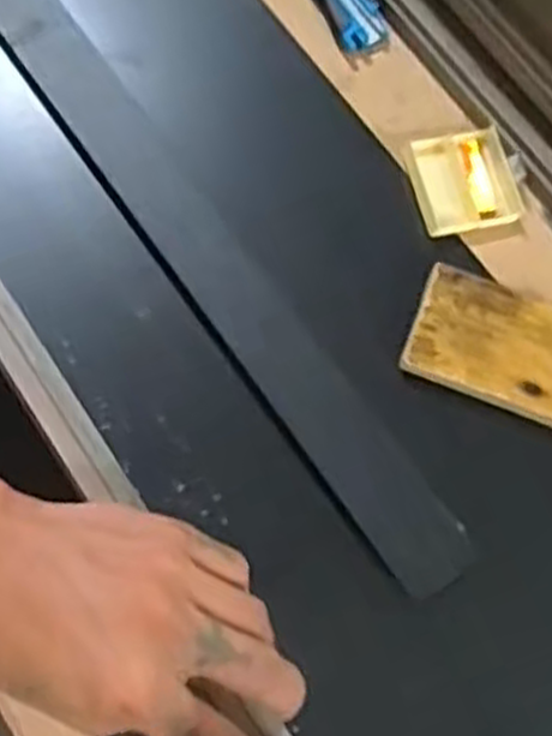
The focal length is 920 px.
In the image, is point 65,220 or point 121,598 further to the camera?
point 65,220

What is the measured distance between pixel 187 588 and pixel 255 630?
0.037 m

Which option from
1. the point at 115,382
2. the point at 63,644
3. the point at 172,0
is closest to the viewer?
the point at 63,644

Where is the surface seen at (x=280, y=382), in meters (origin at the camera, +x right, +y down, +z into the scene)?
(0.003, 0.009, 0.607)

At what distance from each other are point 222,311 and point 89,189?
0.140 m

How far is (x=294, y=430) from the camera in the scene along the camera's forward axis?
1.984 feet

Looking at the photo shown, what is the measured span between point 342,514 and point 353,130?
0.272 m

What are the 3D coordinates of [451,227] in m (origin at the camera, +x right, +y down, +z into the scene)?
(0.121, -0.097, 0.638)

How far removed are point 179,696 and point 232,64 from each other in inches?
18.93

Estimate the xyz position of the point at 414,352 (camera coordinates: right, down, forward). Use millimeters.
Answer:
(89, -11, 602)

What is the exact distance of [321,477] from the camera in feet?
1.995

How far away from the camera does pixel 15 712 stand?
0.540 m

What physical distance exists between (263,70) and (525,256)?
0.231 metres

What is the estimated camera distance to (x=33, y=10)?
63.4cm

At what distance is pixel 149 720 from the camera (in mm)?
320

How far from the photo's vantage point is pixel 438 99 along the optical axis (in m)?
0.661

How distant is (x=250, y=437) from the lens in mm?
603

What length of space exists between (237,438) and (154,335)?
0.087 metres

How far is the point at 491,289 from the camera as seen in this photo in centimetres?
61.6

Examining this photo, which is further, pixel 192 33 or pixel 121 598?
pixel 192 33

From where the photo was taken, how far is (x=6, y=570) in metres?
0.340

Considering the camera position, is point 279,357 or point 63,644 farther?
point 279,357

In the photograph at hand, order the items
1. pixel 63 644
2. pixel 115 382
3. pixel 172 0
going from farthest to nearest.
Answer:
pixel 172 0, pixel 115 382, pixel 63 644
